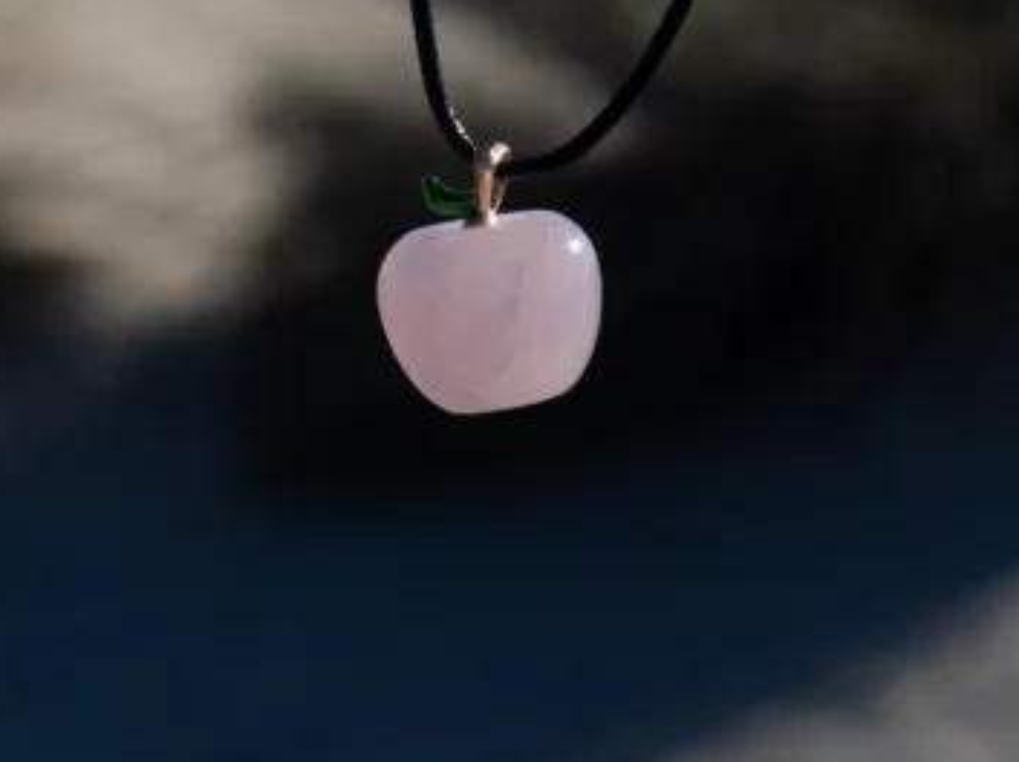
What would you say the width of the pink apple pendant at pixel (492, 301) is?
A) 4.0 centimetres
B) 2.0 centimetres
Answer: B
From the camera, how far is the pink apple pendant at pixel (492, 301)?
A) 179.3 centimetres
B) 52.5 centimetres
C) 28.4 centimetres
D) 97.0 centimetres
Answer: C
